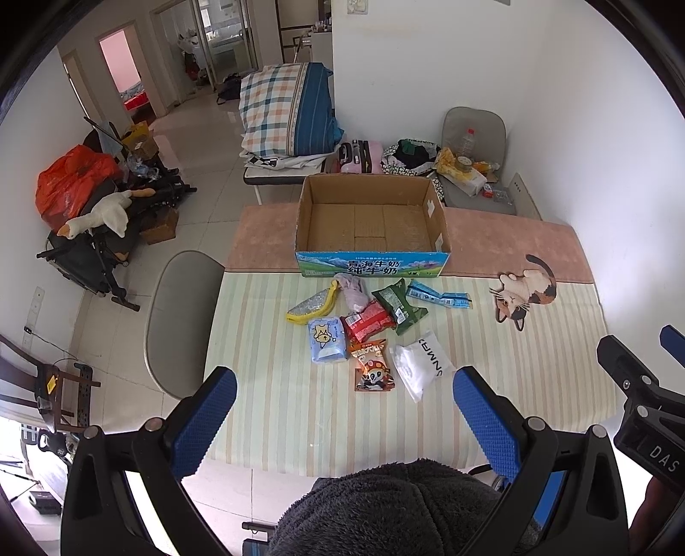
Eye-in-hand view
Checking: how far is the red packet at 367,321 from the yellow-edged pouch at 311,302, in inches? Taking depth into account, the red packet at 367,321 and the yellow-edged pouch at 311,302 are 5.0 inches apart.
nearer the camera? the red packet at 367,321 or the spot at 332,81 In the depth comparison of the red packet at 367,321 and the spot at 332,81, the closer one is the red packet at 367,321.
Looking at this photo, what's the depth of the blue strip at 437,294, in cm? The distance from the camera to the blue strip at 437,294 is 58.5 centimeters.
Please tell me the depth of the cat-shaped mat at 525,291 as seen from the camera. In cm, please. The cat-shaped mat at 525,291 is at a depth of 60.8 centimeters.
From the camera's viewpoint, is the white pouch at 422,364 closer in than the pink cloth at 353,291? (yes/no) yes
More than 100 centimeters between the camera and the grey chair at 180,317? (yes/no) no
